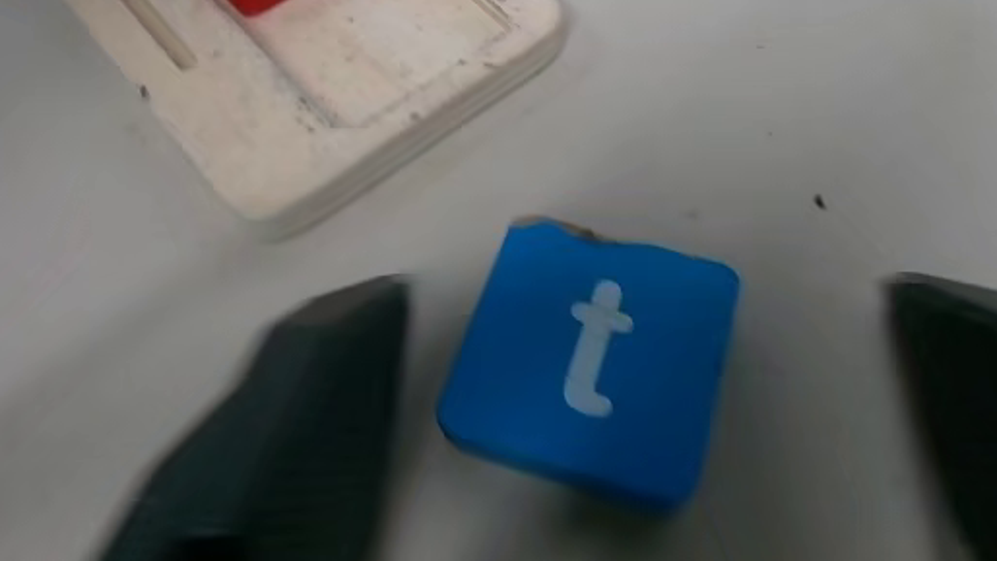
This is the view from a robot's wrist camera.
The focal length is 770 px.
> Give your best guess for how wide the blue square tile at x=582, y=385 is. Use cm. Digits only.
3.1
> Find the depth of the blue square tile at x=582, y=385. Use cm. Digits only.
9.1
